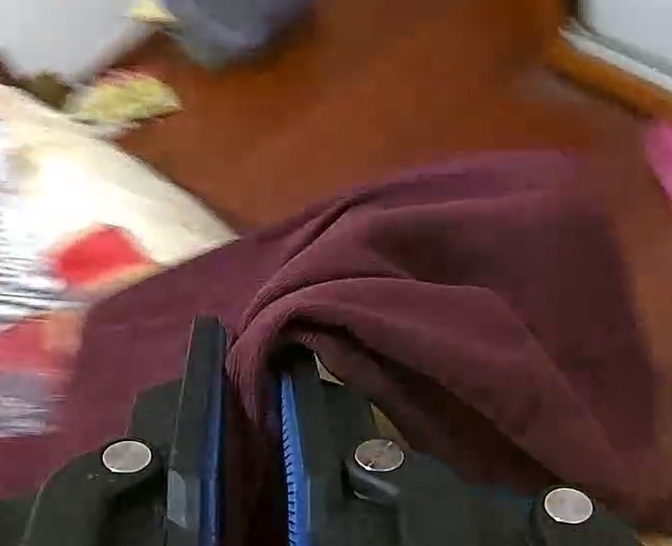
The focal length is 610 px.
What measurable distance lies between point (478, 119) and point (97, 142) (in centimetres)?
69.0

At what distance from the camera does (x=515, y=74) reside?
1.093m

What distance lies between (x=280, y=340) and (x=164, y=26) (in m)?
1.452

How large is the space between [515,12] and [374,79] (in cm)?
35.4

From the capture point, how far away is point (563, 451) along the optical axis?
117 mm

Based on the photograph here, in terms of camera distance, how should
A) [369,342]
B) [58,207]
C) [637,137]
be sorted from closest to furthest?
1. [369,342]
2. [58,207]
3. [637,137]

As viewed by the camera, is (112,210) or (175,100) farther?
(175,100)

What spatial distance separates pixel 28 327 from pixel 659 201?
34.22 inches

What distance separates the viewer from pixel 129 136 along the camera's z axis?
1347 millimetres

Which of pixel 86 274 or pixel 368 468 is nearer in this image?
pixel 368 468

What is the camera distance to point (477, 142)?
1.036 metres

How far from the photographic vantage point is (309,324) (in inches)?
4.12

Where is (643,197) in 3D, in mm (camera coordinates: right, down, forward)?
(486, -100, 871)

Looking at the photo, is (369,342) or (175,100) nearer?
(369,342)

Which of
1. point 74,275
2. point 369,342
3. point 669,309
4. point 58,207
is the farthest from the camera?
point 669,309

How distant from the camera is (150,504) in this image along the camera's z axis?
2.87 inches

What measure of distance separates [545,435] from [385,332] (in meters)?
0.042

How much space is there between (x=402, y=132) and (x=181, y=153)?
0.478 metres

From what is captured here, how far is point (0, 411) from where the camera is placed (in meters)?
0.351

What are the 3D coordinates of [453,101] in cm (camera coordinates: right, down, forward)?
(22.6, -31.3, 110.5)

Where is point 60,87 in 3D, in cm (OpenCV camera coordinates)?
(-69.4, -46.4, 139.3)

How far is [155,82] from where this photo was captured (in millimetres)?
1422

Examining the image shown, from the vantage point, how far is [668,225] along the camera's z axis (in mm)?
832
